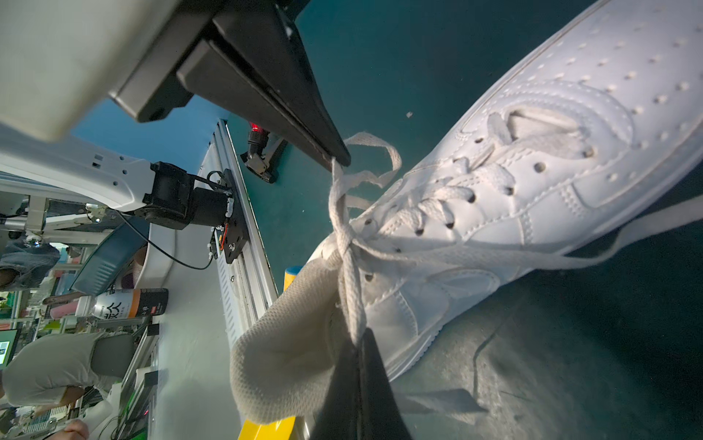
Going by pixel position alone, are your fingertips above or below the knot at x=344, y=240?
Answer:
Below.
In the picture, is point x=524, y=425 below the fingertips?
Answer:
Yes.
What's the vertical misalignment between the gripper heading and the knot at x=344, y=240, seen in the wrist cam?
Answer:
Up by 28 mm.
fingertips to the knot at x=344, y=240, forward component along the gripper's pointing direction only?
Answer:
22 mm.
